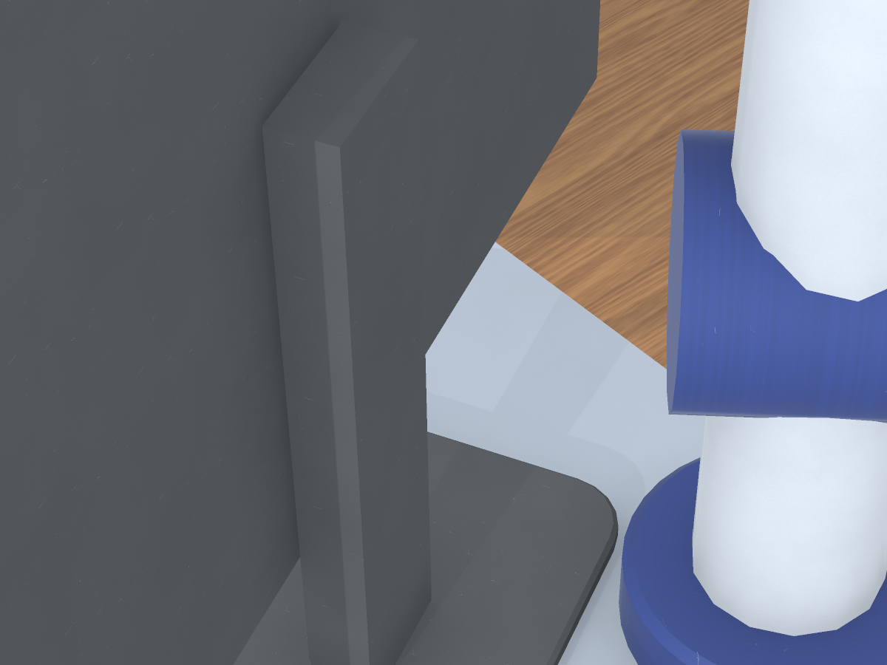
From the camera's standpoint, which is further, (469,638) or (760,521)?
(469,638)

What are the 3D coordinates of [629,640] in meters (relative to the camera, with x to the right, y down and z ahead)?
(0.071, 0.118, 0.850)

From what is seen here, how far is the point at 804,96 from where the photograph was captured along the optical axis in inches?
25.33

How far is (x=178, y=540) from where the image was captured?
678 millimetres

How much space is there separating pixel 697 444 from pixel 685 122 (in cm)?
160.2

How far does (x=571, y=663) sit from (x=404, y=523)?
10.0 cm

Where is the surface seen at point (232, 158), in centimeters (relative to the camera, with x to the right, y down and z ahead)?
(-6.0, -5.0, 63.7)

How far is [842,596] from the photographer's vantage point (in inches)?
31.75

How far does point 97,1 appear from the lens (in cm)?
53.7

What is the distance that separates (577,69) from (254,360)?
0.303 m

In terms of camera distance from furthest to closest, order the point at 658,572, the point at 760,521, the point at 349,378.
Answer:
the point at 658,572, the point at 760,521, the point at 349,378

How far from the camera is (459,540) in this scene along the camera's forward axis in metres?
0.885

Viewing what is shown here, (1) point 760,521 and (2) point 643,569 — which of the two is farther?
(2) point 643,569

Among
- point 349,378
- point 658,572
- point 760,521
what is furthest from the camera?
point 658,572

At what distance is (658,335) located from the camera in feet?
7.414

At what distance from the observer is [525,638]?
2.789 feet

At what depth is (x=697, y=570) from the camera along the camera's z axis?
83.5 centimetres

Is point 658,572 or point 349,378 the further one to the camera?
point 658,572

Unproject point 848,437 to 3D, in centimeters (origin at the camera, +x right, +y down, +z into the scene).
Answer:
(13.5, 3.5, 74.5)

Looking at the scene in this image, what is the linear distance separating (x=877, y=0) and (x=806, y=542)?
240 millimetres

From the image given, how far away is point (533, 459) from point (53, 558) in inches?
14.13

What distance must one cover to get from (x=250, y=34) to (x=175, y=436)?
0.395 feet

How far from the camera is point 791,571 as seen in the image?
2.605ft
